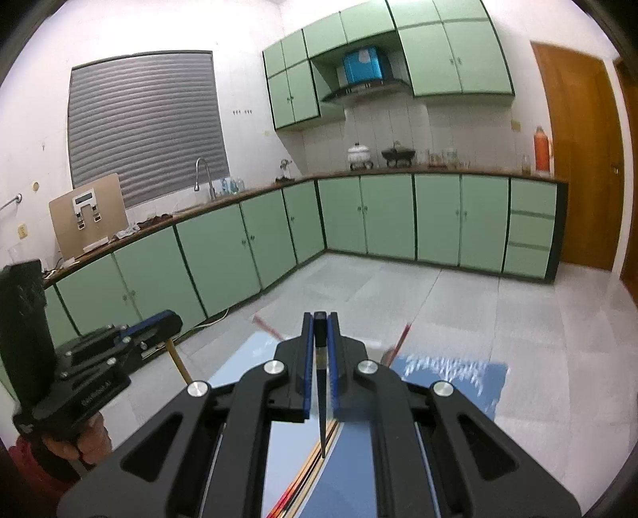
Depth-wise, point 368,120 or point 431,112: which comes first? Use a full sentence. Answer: Comparing point 368,120 with point 431,112, the nearer to the camera is point 431,112.
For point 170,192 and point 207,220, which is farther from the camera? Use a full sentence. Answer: As for point 170,192 and point 207,220, the farther away is point 170,192.
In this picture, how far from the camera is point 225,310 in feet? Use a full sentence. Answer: Point 225,310 sits 5.6 feet from the camera.
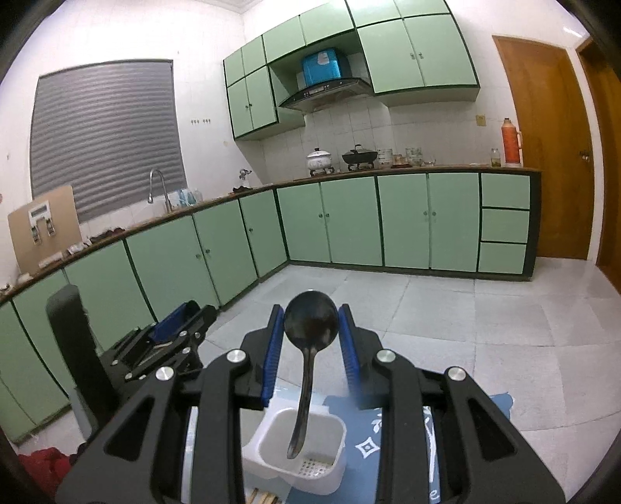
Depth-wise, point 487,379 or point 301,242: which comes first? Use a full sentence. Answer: Comparing point 487,379 with point 301,242, the nearer to the camera is point 487,379.
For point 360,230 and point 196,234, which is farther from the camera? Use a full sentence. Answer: As for point 360,230 and point 196,234, the farther away is point 360,230.
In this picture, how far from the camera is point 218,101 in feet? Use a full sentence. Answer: Point 218,101 sits 6.6 feet from the camera.
